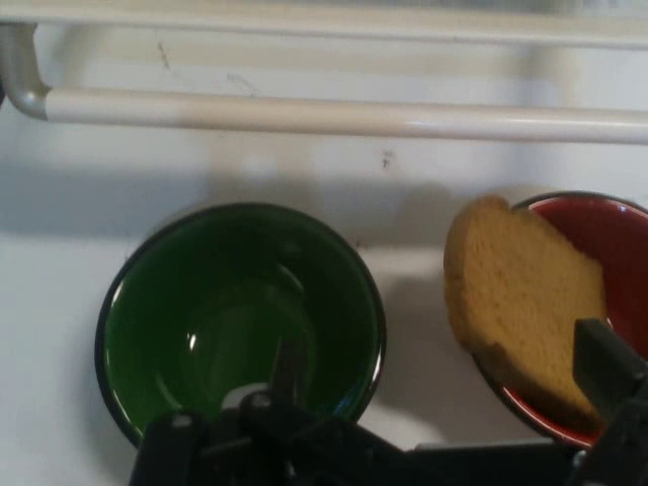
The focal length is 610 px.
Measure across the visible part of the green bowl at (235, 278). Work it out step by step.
Physical span ≈ 15.7 cm
Opposite edges: (96, 335), (379, 302)
Span in pixels = sqrt((379 - 96)^2 + (335 - 302)^2) = 285 px
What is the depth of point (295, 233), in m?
0.370
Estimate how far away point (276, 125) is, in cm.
32.3
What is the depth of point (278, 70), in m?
0.481
